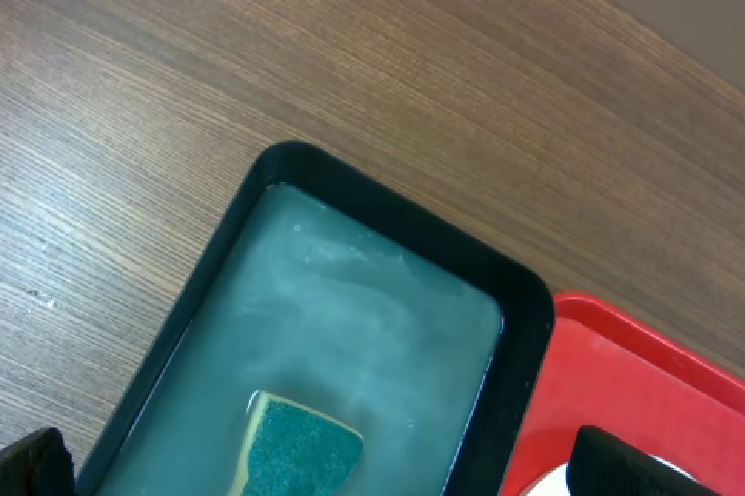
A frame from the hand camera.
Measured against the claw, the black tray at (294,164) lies left.
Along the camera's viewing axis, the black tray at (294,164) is 27.5 cm out.
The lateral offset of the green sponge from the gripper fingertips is 0.9 cm to the left.
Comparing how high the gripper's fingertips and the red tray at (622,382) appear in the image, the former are lower.
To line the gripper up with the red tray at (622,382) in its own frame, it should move 19.8 cm to the right and 13.2 cm down.
